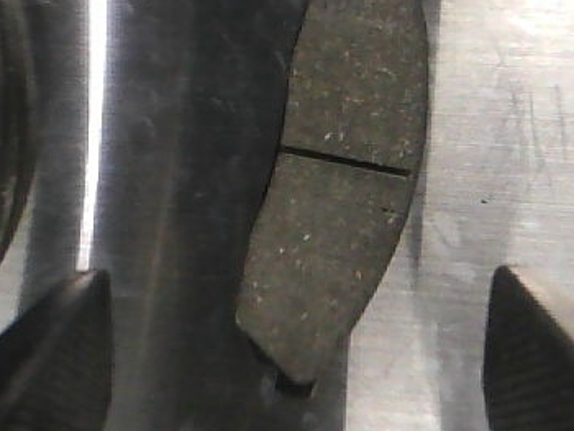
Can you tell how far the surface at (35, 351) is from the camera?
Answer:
roughly 9 centimetres
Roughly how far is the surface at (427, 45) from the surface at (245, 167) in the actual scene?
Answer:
roughly 5 centimetres
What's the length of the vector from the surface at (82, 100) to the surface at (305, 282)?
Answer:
roughly 7 centimetres
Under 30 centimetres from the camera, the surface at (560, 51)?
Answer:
yes
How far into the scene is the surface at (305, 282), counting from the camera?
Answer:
roughly 20 centimetres
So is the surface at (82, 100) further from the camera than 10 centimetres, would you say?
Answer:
yes
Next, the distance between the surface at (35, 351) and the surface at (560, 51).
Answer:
roughly 15 centimetres
